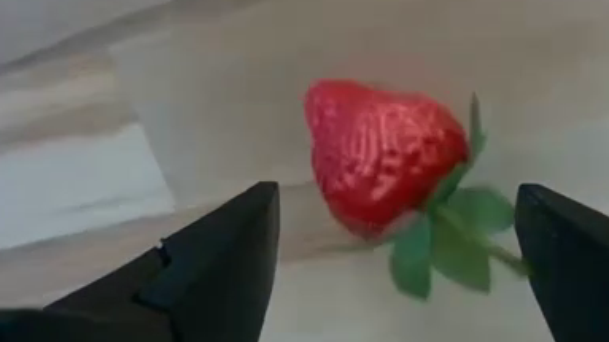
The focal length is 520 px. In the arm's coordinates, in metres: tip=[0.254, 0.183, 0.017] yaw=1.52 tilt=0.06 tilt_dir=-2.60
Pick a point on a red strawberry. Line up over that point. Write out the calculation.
Red strawberry: pixel (380, 155)
Going straight down, the gripper lands at: (399, 199)
Error right in the image ≈ -0.005 m
Error up in the image ≈ 0.011 m
Image right, in the arm's axes = (cos(yaw), sin(yaw)) = (cos(1.52), sin(1.52)) = (0.051, 0.999)
Image up, in the arm's axes = (-sin(yaw), cos(yaw)) = (-0.999, 0.051)
Move = error right × image right + error up × image up = -0.005 × (0.051, 0.999) + 0.011 × (-0.999, 0.051) = (-0.011, -0.004) m
Goal = tip + move = (0.254, 0.183) + (-0.011, -0.004) = (0.243, 0.179) m
Length of the move = √((-0.011)² + (-0.004)²) = 0.012 m
Lined up before moving (within 0.02 m)? 0.012 < 0.02, so yes
